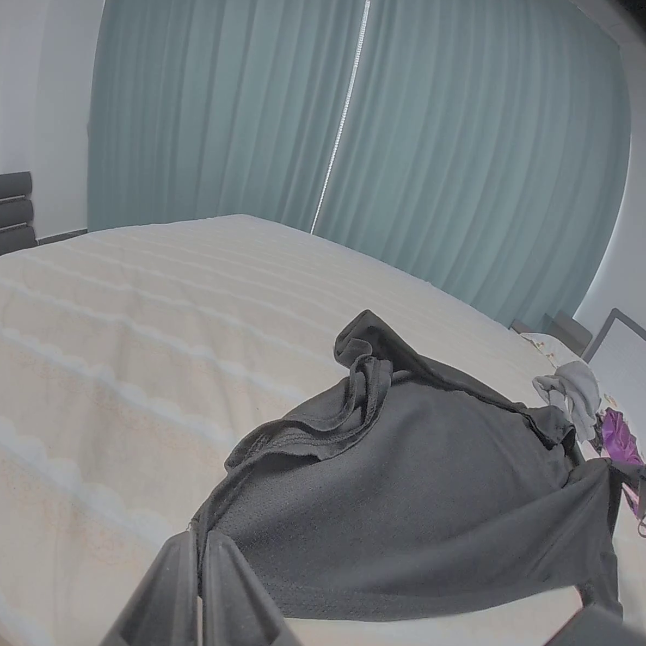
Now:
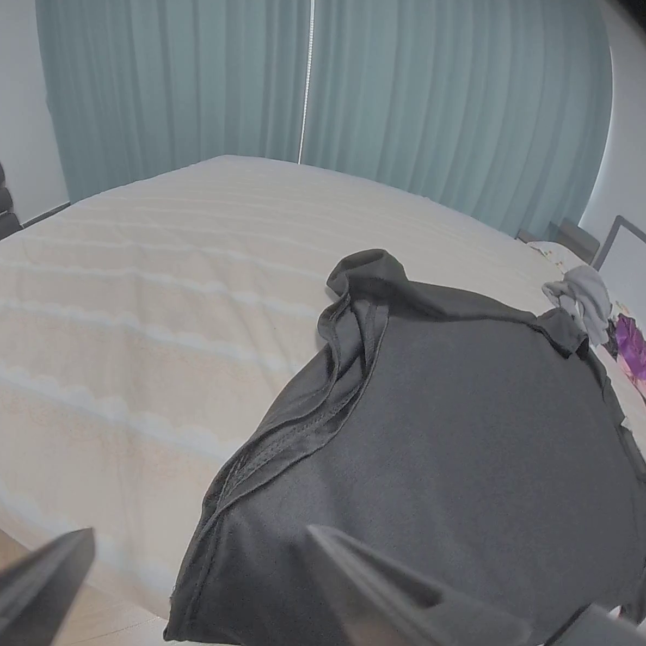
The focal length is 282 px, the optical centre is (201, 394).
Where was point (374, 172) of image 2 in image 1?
[380, 251]
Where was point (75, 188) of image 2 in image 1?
[95, 216]
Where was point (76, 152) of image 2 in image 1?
[104, 182]
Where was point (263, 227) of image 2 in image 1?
[264, 294]
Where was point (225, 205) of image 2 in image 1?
[231, 265]
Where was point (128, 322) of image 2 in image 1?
[103, 375]
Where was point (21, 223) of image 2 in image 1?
[37, 239]
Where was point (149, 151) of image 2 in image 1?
[173, 196]
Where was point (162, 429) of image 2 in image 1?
[112, 507]
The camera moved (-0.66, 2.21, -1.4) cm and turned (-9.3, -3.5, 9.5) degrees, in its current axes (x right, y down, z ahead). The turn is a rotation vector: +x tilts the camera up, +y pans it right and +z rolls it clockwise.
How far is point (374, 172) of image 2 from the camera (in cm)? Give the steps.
Same point in image 1: (380, 251)
Lens distortion: too large to triangulate
Estimated depth ~ 105.5 cm
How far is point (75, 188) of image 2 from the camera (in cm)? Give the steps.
Same point in image 1: (95, 216)
Lens distortion: too large to triangulate
Estimated depth ~ 170.3 cm
